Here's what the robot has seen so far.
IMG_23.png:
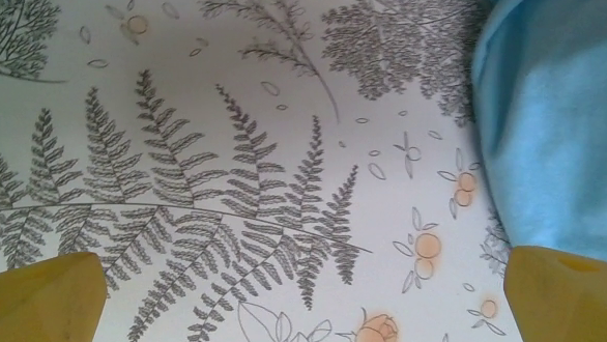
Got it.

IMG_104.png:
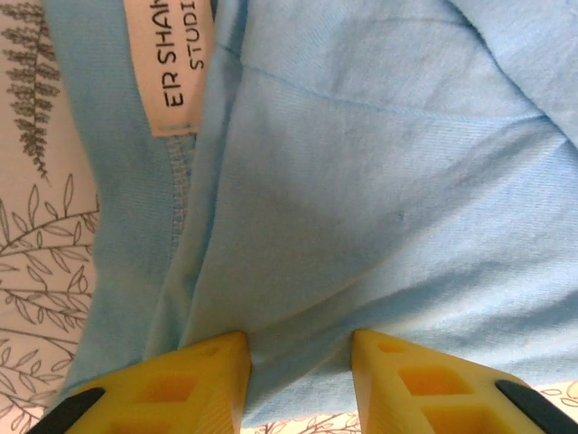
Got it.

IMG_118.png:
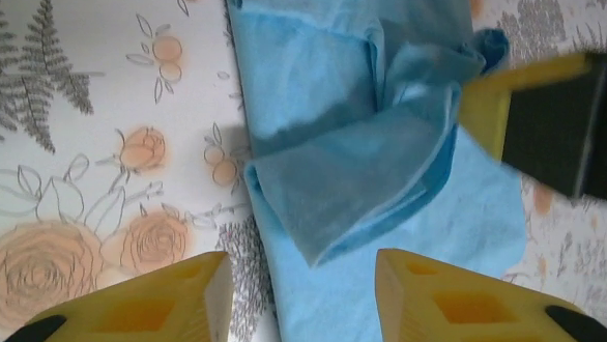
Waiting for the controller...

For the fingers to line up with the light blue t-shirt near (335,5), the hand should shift 0.02 m to the right.
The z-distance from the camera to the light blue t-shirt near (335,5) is 0.22 m.
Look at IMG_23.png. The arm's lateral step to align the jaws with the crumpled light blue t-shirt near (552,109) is 0.11 m to the right.
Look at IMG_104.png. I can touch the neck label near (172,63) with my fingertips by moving 0.03 m to the left, 0.07 m up and 0.01 m forward.
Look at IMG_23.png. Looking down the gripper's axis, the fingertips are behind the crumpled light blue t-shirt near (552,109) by 0.08 m.
